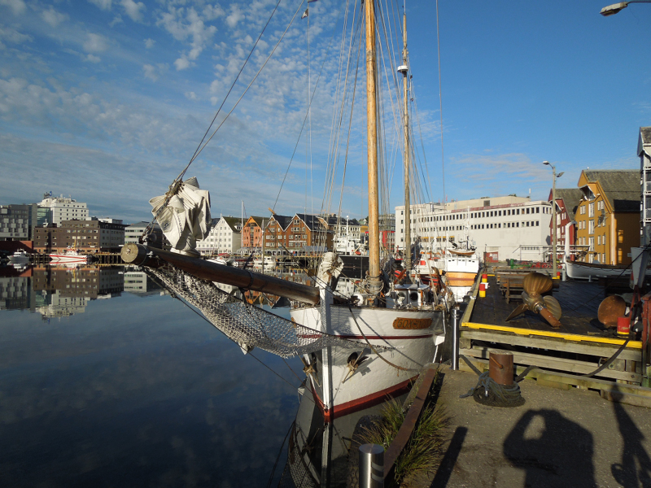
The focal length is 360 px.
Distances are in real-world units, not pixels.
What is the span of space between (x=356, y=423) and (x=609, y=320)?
23.2 ft

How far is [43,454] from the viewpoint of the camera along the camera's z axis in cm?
867

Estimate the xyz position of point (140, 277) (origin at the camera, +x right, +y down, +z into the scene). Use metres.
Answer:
(-33.60, 6.13, 65.00)

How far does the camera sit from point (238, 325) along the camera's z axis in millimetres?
6641

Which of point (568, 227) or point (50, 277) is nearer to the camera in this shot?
point (568, 227)

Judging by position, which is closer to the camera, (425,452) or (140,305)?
(425,452)

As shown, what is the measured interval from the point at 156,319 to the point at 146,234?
2337 centimetres

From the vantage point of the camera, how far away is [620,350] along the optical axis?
7414mm

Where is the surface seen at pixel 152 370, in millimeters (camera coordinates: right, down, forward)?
(-7187, 5259, 14883)

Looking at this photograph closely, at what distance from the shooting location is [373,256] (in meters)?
10.6

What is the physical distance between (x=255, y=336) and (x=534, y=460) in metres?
4.80

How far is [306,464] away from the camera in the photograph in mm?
8938

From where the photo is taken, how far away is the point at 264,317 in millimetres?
7246

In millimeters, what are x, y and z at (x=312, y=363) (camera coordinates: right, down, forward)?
(-373, 3331, 9938)

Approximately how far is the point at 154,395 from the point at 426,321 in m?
9.52

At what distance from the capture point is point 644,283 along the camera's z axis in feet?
49.9

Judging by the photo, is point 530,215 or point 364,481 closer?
point 364,481

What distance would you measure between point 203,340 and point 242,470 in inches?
504

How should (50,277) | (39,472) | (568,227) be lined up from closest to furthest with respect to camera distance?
(39,472) → (568,227) → (50,277)

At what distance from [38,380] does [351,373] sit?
486 inches

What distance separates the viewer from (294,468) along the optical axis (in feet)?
28.7

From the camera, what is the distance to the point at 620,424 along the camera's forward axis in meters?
5.72

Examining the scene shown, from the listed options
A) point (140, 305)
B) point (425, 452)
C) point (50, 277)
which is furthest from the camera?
point (50, 277)
